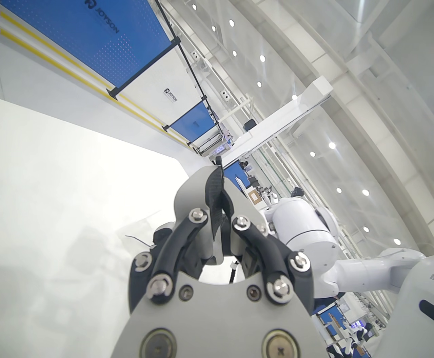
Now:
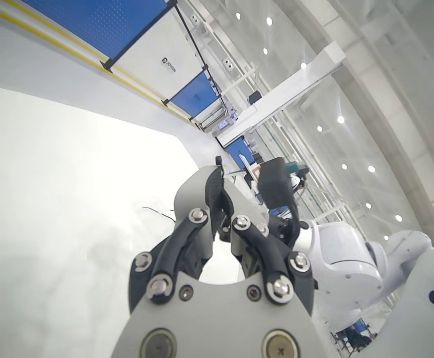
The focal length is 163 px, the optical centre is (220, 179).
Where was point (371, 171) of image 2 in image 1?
[365, 194]
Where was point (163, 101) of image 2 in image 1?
[163, 127]
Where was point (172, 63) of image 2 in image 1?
[174, 93]
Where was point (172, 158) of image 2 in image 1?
[170, 178]
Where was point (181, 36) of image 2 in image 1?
[182, 69]
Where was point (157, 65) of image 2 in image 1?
[160, 95]
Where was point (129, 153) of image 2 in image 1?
[131, 172]
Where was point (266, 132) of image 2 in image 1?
[261, 156]
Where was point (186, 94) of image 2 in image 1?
[186, 120]
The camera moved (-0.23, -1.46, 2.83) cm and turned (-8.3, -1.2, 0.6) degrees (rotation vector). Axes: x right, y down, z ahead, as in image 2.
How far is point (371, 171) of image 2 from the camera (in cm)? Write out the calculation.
Same point in image 1: (365, 194)
Lens distortion: too large to triangulate
Depth by eye ≈ 425.9 cm
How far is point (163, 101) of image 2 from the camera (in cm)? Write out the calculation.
Same point in image 1: (163, 127)
Lens distortion: small
Without the rotation = (163, 127) rotated by (8.3, 1.2, -0.6) degrees = (163, 101)
Shift in x = 163 − 163 = 0 px, too small to triangulate
Depth by eye ≈ 312.6 cm
